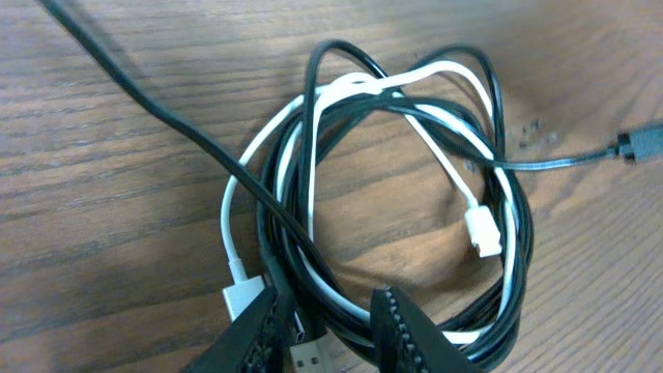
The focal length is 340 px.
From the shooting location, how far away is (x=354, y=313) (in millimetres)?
108

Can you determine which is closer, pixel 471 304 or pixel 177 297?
pixel 177 297

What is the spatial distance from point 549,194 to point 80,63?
23.1 centimetres

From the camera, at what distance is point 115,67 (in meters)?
0.131

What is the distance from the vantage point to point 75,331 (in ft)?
0.320

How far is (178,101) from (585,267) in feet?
0.698

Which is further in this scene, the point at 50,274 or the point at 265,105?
the point at 265,105

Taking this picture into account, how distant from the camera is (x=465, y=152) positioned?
16.7 centimetres

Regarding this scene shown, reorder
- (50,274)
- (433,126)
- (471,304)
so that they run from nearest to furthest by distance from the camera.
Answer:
(50,274) → (471,304) → (433,126)

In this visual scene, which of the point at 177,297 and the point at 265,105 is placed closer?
the point at 177,297

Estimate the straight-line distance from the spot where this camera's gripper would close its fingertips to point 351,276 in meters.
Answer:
0.037

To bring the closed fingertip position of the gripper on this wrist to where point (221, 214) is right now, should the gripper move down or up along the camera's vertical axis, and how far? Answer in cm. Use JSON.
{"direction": "up", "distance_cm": 2.4}

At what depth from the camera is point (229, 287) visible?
0.114 metres

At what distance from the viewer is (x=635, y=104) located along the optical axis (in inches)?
10.05

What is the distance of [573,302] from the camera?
16.3 centimetres

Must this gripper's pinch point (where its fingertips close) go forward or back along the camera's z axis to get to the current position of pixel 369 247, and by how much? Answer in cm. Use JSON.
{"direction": "forward", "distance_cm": 4.3}

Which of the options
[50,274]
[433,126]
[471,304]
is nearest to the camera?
[50,274]

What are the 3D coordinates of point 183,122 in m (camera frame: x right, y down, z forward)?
(-0.058, -0.025, 0.130)

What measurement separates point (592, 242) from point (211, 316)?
19.6cm

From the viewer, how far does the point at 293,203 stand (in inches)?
4.88

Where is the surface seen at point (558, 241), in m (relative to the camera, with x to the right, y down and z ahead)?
(0.118, 0.029, 0.175)

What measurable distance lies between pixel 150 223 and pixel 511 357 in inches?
5.98

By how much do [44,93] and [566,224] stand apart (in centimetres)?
24.4

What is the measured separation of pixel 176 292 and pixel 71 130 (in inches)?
2.71

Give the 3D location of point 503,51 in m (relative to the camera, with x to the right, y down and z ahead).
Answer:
(0.114, -0.091, 0.224)

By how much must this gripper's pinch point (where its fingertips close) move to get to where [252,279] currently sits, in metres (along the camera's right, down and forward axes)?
(-0.027, -0.002, 0.022)

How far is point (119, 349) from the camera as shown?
3.91 inches
